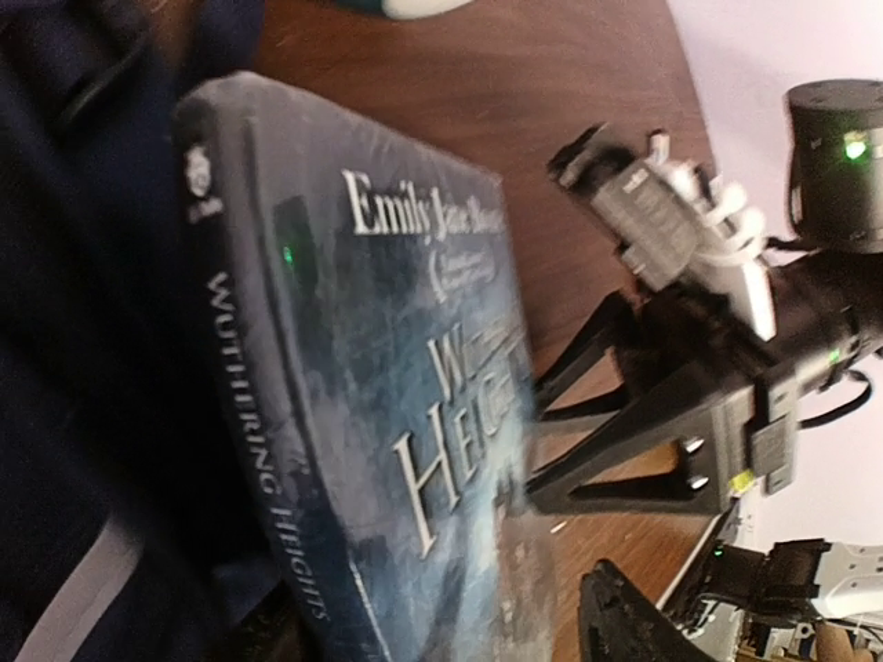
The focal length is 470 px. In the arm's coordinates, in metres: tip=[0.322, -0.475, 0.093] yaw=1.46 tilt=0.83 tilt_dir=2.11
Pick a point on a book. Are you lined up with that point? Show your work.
Book: at (301, 179)
Where the gripper would land if it went straight down: (311, 499)
Offset right in the picture ≈ -0.040 m
Offset up in the picture ≈ 0.076 m
Picture right, in the arm's axes = (cos(yaw), sin(yaw)) = (cos(1.46), sin(1.46)) = (0.111, 0.994)
Picture up, in the arm's axes = (-sin(yaw), cos(yaw)) = (-0.994, 0.111)
Move = offset right × picture right + offset up × picture up = -0.040 × (0.111, 0.994) + 0.076 × (-0.994, 0.111) = (-0.080, -0.031) m
Target = tip + move = (0.322, -0.475) + (-0.080, -0.031) = (0.242, -0.506) m
Distance to move = √((-0.080)² + (-0.031)²) = 0.086 m
Lined up (within 0.02 m)? 0.086 ≥ 0.02, so no
